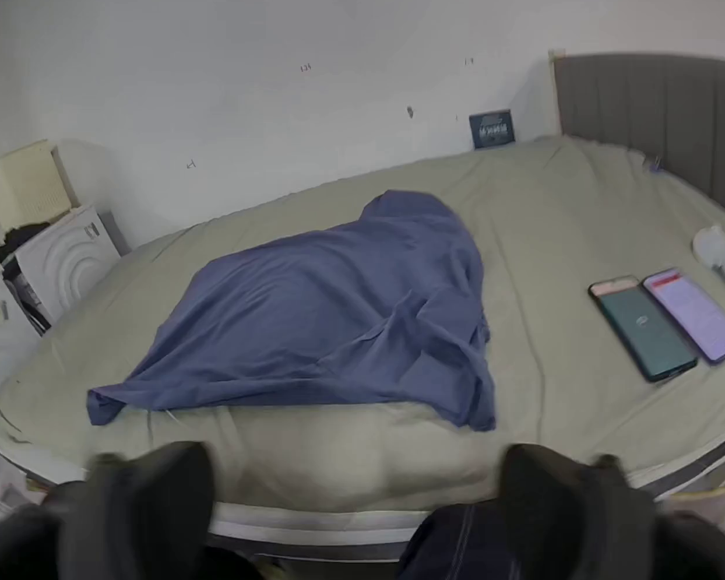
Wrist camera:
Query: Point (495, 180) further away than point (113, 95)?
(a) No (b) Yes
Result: a
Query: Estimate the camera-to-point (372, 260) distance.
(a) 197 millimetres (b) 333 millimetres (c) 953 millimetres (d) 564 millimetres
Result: d
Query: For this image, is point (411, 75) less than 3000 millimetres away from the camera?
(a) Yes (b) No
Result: a
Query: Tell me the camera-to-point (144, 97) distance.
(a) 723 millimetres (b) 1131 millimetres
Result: b
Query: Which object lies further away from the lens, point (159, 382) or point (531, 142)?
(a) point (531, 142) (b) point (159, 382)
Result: a
